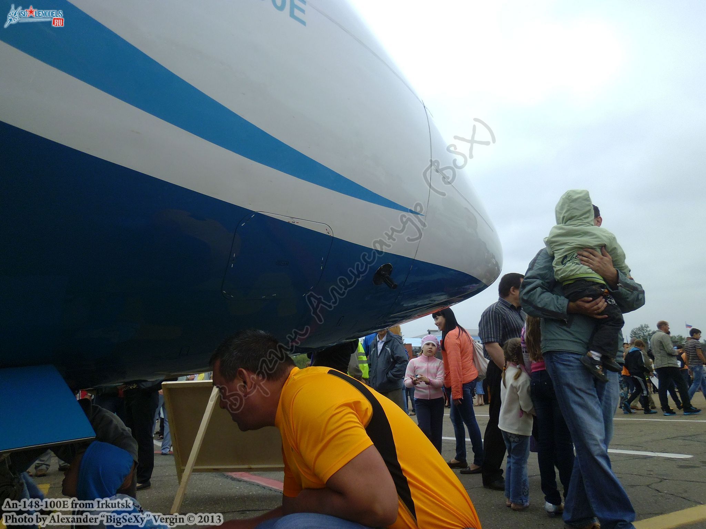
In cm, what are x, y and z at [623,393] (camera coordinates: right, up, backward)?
(603, -289, -1166)

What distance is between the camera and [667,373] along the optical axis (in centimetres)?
928

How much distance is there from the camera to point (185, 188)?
5.66 ft

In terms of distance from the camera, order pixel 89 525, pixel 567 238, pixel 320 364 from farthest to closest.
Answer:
pixel 320 364 → pixel 567 238 → pixel 89 525

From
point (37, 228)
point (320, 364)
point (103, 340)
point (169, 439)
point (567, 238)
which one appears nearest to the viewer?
point (37, 228)

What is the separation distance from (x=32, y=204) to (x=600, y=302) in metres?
2.42

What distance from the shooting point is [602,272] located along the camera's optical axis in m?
2.67

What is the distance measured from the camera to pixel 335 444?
141cm

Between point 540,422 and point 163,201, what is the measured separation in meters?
2.78

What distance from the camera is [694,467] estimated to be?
14.8 ft

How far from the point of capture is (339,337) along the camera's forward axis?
2764mm

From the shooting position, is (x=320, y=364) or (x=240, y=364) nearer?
(x=240, y=364)

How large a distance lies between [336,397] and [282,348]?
43cm

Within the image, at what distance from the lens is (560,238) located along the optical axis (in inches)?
110

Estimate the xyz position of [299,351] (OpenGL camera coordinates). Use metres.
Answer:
(-0.28, -0.46, -2.77)

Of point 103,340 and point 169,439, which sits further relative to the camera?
point 169,439

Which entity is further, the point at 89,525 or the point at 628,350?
the point at 628,350

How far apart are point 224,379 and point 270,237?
0.57 metres

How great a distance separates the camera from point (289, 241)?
81.6 inches

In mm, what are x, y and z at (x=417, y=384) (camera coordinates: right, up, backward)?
(664, -1231, -5371)

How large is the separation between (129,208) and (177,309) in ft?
1.53

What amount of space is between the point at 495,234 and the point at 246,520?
232cm

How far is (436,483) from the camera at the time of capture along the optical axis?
1.62 meters
